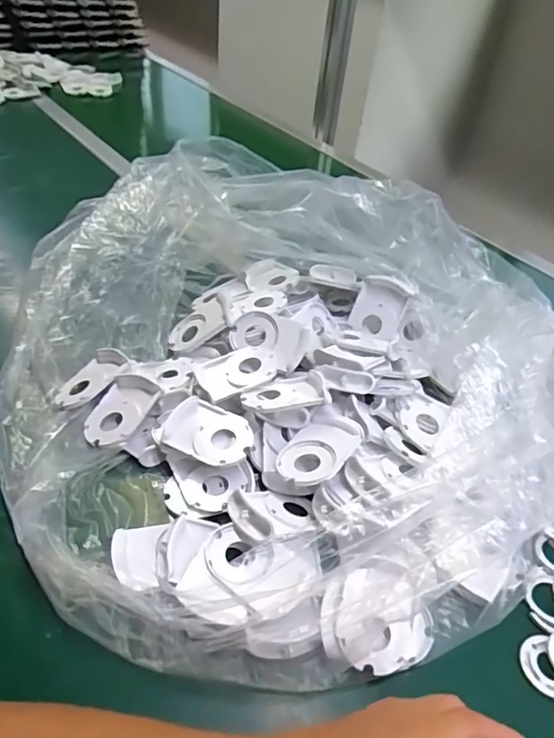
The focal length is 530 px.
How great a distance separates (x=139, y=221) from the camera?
2.113ft

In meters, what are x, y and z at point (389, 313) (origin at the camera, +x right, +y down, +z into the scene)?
(0.132, -0.061, 0.629)

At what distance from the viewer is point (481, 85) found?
1838 millimetres

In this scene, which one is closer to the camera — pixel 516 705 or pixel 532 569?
pixel 516 705

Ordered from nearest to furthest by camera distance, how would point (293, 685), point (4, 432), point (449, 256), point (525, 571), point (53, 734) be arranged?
point (53, 734) < point (293, 685) < point (525, 571) < point (4, 432) < point (449, 256)

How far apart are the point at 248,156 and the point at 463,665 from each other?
682mm

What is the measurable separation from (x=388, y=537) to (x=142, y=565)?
188mm

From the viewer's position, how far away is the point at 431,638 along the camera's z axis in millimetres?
381

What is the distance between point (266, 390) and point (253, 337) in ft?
0.241

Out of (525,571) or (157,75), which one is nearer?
(525,571)

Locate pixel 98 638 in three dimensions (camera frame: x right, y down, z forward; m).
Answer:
(-0.129, 0.196, 0.369)

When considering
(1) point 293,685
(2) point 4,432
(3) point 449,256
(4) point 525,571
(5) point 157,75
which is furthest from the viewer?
(5) point 157,75

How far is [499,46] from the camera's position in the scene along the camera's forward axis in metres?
1.737

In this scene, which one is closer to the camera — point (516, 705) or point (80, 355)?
point (516, 705)

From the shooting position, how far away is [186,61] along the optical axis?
2.055 meters

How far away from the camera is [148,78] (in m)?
1.846

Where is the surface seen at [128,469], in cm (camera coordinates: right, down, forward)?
(-14.1, 9.8, 49.5)

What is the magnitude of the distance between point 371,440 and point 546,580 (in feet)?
0.606

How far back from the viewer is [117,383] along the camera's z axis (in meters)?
0.537

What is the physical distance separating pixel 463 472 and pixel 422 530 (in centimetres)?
6.0

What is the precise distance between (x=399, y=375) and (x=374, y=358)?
34mm

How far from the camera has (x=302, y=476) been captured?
44.8cm

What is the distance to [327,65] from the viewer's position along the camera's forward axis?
1188 mm
